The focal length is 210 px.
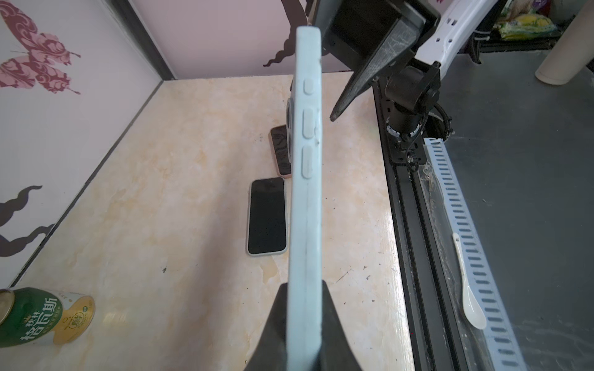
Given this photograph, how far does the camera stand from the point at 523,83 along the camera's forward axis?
523 millimetres

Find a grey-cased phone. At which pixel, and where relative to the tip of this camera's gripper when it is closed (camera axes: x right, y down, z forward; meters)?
(267,221), offset (-0.062, 0.028, 0.298)

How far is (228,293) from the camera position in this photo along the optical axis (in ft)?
1.13

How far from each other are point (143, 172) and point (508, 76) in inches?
37.87

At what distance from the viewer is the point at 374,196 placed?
40.7 centimetres

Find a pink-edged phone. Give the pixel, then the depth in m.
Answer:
(280, 151), 0.484 m

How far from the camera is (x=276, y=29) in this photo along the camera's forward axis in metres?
0.64

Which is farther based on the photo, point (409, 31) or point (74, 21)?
point (74, 21)

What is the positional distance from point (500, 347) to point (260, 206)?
1.304 feet

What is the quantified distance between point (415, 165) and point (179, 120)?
2.055 feet

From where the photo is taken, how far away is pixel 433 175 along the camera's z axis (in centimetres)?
41.2

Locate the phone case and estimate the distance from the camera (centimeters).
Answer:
(305, 192), 6.9 centimeters

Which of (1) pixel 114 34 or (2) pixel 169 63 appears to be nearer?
(1) pixel 114 34

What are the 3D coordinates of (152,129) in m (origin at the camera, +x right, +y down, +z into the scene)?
(-0.425, -0.127, 0.597)

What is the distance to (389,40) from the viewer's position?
0.482ft

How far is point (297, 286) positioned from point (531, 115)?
679mm

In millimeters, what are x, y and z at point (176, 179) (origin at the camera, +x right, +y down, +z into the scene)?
(-291, 6, 487)

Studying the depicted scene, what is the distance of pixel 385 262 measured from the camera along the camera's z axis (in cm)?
34.2

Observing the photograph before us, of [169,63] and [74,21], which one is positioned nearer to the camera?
[74,21]

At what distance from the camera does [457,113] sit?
495 mm
